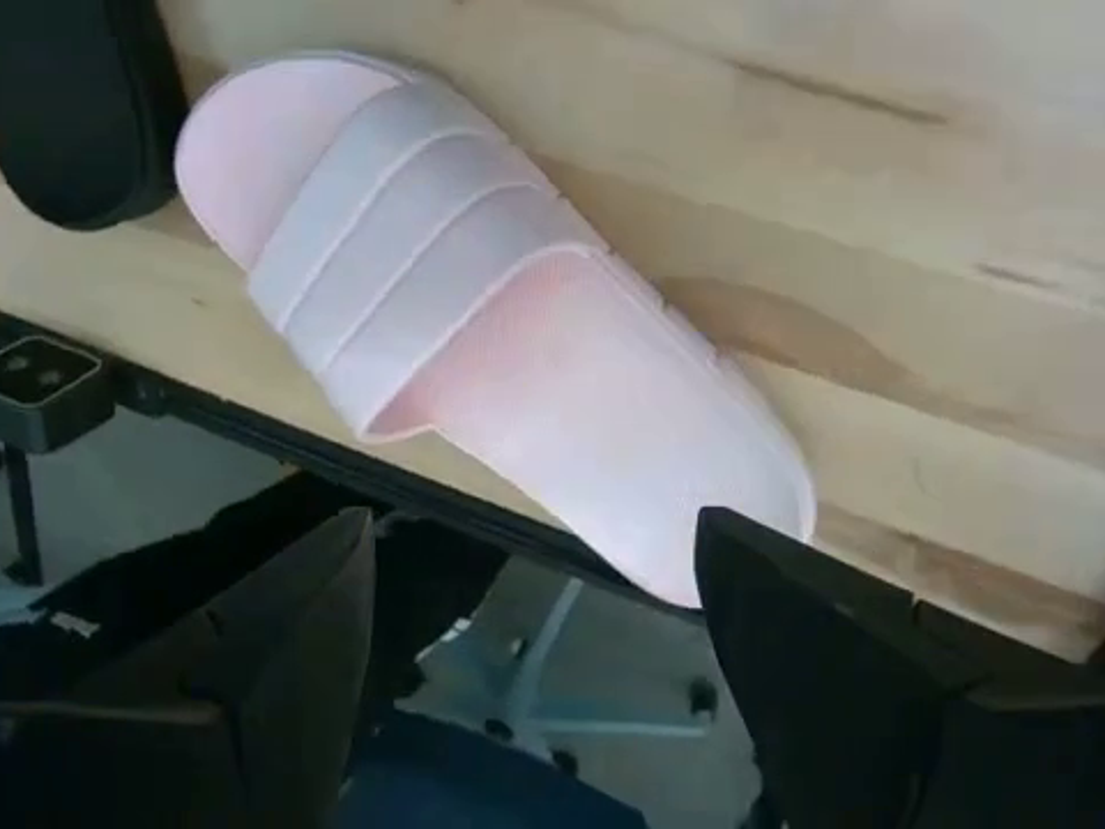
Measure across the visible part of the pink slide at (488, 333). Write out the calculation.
Physical span ~ 9.5 cm
Opposite edges: (379, 441), (592, 231)
Span in the image = sqrt((592 - 379)**2 + (441 - 231)**2) = 299 px
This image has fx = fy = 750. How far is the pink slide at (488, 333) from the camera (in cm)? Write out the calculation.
Depth = focal length * physical span / span in the image = 750 * 9.5 / 299 = 23.8 cm
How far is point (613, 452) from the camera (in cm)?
26.4
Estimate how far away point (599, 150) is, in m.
0.24
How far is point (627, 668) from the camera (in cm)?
129.6
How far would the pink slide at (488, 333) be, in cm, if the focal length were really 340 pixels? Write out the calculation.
Depth = focal length * physical span / span in the image = 340 * 9.5 / 299 = 10.8 cm
